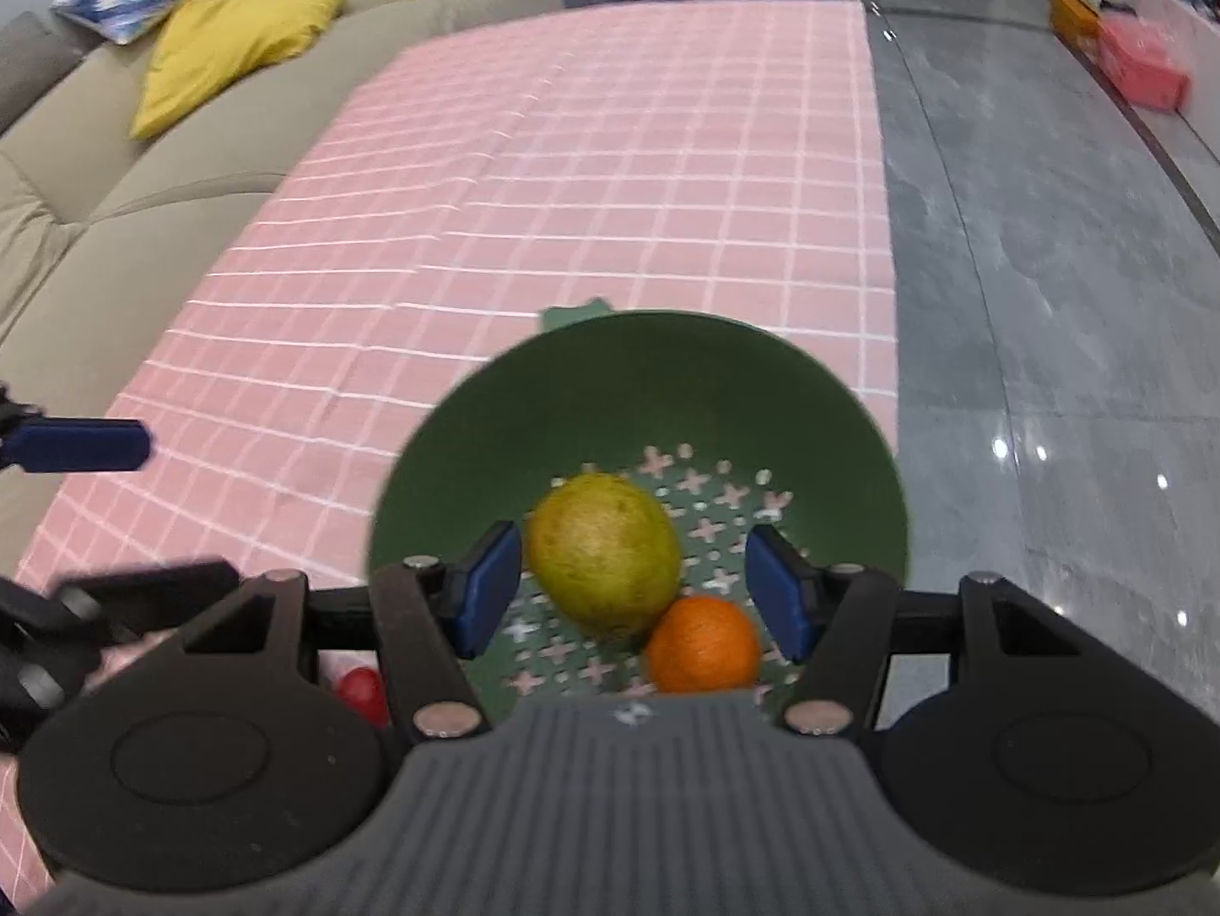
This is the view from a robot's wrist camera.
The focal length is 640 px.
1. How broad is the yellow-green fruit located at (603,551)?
Around 5.6 centimeters across.
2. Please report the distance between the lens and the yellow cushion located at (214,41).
About 95.8 centimeters.
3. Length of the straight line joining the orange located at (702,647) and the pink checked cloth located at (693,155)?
About 39.4 centimeters apart.
